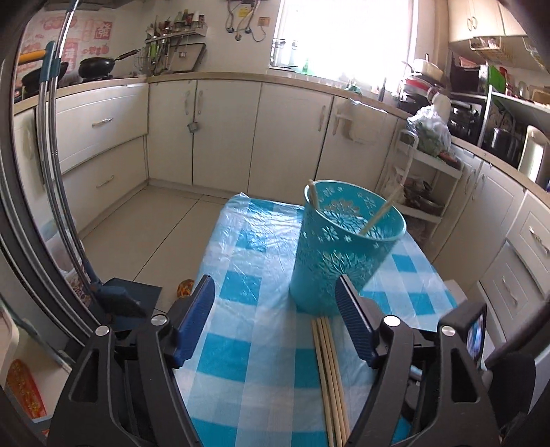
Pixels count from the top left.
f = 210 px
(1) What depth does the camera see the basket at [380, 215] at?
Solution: 0.261 m.
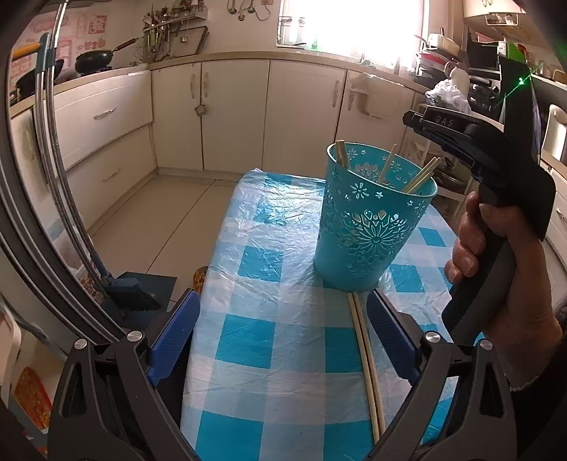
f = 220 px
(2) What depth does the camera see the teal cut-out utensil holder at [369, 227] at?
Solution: 0.194 m.
